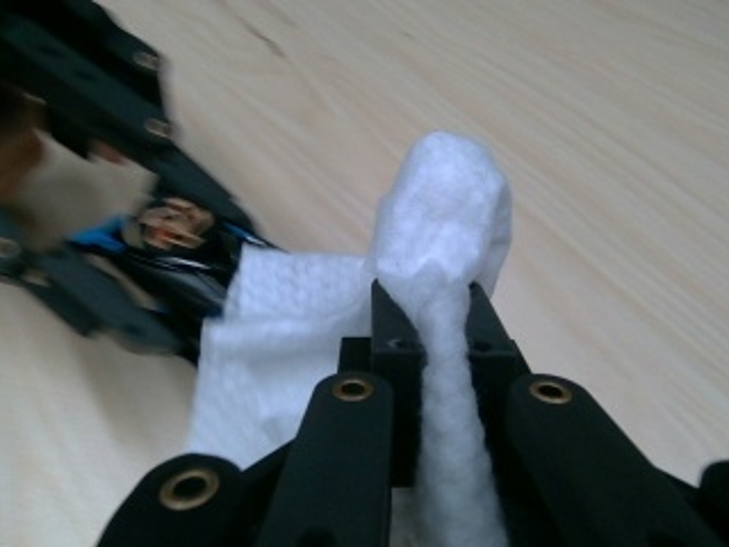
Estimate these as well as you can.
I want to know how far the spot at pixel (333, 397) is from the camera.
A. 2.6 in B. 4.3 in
A
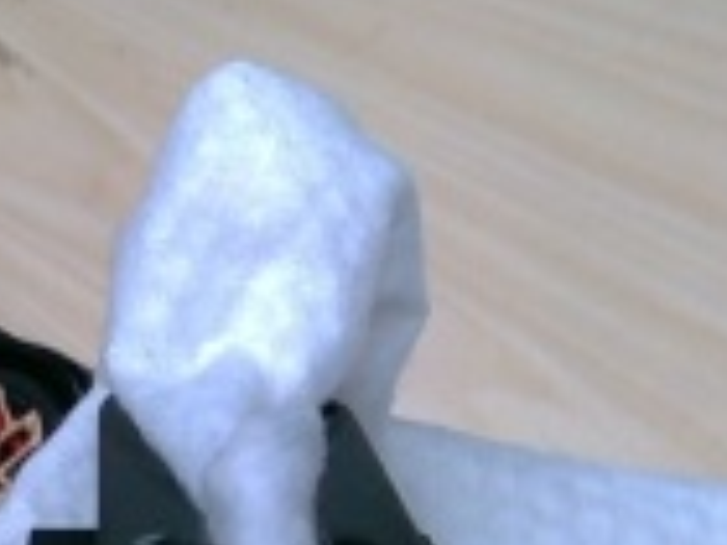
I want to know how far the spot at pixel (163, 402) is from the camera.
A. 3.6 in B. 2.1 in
A
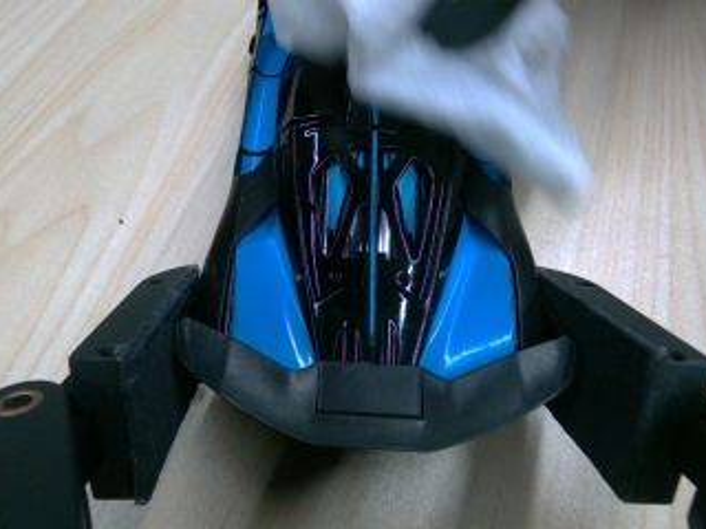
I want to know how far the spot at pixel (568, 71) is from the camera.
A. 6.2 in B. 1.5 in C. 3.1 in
A
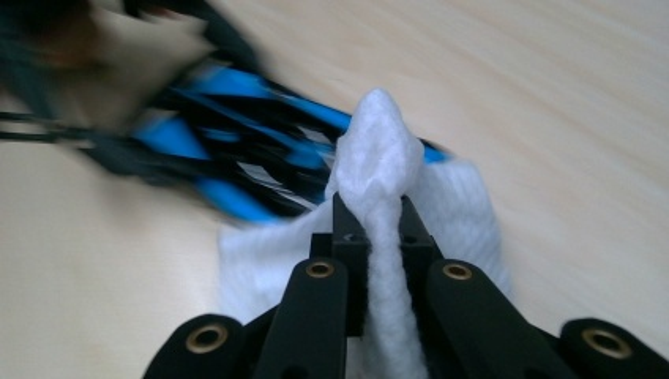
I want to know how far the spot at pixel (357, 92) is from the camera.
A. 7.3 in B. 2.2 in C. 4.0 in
A
